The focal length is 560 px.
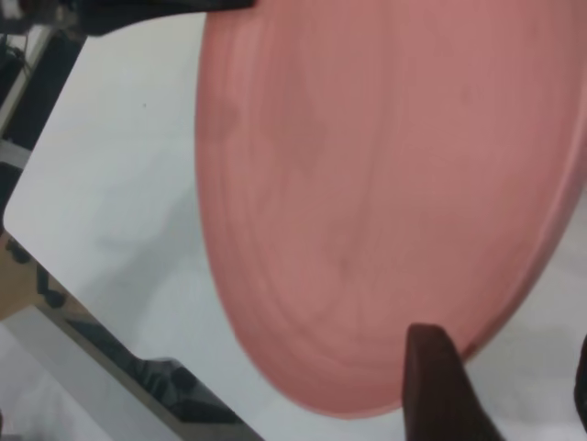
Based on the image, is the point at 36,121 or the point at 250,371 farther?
the point at 36,121

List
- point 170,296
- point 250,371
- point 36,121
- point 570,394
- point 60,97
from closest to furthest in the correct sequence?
point 570,394, point 250,371, point 170,296, point 60,97, point 36,121

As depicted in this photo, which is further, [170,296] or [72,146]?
[72,146]

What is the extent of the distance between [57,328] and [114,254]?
0.877 m

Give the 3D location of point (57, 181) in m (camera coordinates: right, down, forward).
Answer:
(-0.305, -0.058, 0.743)

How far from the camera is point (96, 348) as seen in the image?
4.323 feet

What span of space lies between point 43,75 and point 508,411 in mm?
1286

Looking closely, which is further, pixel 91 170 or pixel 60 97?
pixel 60 97

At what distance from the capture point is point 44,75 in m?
1.309

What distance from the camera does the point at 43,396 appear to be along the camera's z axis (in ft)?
3.878

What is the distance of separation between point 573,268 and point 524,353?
0.187 feet

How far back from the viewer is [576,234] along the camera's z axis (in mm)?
332

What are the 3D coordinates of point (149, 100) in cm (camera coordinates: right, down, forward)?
(-16.4, -14.7, 66.3)

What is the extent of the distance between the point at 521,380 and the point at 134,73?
0.575 meters

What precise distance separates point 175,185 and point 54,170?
264mm

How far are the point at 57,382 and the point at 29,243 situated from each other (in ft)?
1.798

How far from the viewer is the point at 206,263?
520 millimetres

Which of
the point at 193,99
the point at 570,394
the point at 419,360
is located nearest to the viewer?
the point at 419,360

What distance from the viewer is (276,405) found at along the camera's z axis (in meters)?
0.425

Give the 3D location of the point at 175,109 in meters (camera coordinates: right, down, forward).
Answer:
(-0.126, -0.129, 0.626)

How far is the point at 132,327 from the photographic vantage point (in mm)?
558

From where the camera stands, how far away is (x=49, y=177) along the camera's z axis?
2.488 feet

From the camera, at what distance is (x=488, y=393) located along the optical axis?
335mm
